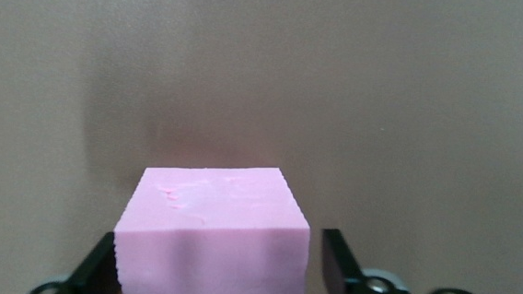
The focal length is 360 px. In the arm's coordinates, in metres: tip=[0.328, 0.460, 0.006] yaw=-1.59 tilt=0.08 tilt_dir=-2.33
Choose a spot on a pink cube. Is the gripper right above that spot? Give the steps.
Pink cube: at (213, 254)
Where the gripper would land: (223, 238)
Gap right in the picture ≈ -0.003 m
Gap up in the picture ≈ 0.021 m (measured parallel to the ground, though from here the point appears below the landing spot)
Picture right, in the arm's axes = (cos(yaw), sin(yaw)) = (cos(-1.59), sin(-1.59)) = (-0.019, -1.000)
Picture up, in the arm's axes = (-sin(yaw), cos(yaw)) = (1.000, -0.019)
Move = gap right · picture right + gap up · picture up = -0.003 · (-0.019, -1.000) + 0.021 · (1.000, -0.019) = (0.021, 0.003) m
New position = tip + move = (0.328, 0.460) + (0.021, 0.003) = (0.349, 0.463) m
Distance to move = √(0.021² + 0.003²) = 0.021 m
Lined up (within 0.02 m)? 0.021 ≥ 0.02, so no
